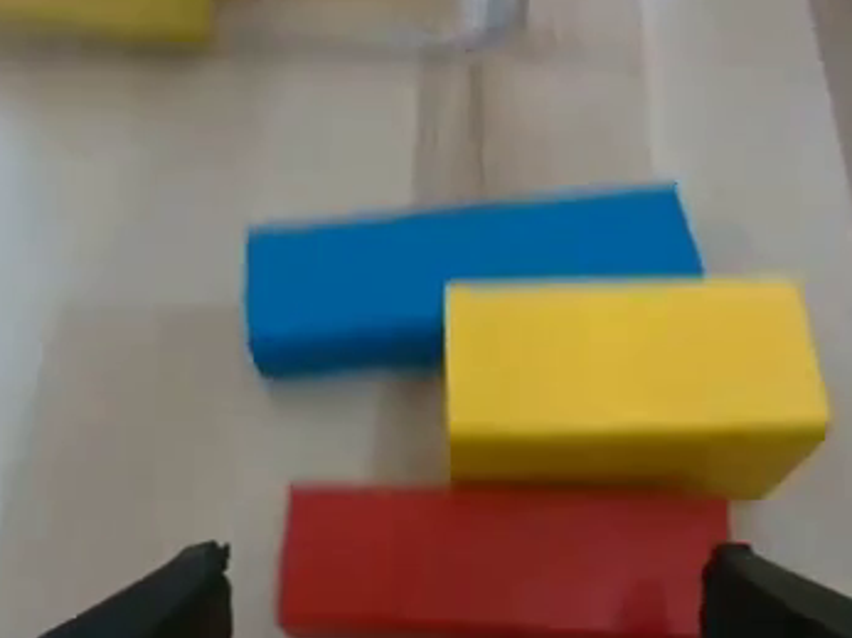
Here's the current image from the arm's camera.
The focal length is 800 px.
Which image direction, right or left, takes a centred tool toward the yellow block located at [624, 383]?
right

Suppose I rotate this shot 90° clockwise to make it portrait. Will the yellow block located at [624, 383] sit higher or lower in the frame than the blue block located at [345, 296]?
lower

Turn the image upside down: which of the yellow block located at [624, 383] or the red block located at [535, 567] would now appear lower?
the yellow block

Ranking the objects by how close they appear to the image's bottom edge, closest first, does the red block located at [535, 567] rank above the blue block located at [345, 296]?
yes

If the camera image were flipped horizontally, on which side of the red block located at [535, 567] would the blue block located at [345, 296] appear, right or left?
right

